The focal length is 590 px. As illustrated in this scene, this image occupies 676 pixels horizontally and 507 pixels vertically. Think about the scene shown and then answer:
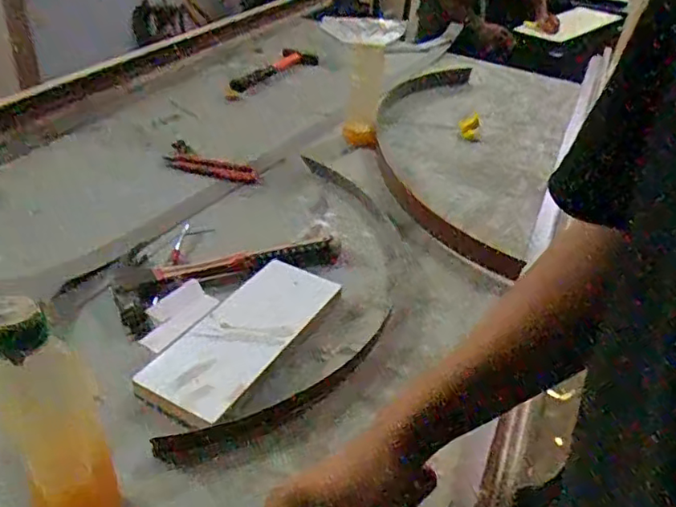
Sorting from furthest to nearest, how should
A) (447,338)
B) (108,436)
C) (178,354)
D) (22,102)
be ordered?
(22,102) → (447,338) → (178,354) → (108,436)

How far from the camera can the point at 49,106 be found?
89.0cm

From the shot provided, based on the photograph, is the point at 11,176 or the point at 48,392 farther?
the point at 11,176

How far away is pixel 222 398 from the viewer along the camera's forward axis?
0.520m

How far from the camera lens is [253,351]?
0.563 m

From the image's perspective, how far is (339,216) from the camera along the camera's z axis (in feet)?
2.670

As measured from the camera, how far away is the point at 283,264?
688mm

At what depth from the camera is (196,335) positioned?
1.888ft

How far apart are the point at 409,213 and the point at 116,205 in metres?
0.509

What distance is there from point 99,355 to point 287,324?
18.1 centimetres

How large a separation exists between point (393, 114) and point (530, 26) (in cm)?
173.8

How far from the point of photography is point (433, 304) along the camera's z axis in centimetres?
67.1

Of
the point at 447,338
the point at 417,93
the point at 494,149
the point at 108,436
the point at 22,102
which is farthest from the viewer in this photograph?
the point at 417,93

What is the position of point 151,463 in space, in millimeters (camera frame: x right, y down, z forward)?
(-150, 169, 472)

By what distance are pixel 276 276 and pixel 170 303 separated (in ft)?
0.395

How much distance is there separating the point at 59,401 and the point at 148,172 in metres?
0.537

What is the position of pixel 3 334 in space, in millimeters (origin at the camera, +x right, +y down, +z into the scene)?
(-179, 43, 313)

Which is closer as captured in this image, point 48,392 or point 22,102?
point 48,392

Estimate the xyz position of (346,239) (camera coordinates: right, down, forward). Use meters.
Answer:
(0.011, -0.018, 0.759)

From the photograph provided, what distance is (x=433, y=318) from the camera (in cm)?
65.6

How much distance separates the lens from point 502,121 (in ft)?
3.860

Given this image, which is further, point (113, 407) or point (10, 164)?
point (10, 164)

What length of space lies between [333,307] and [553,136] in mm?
734
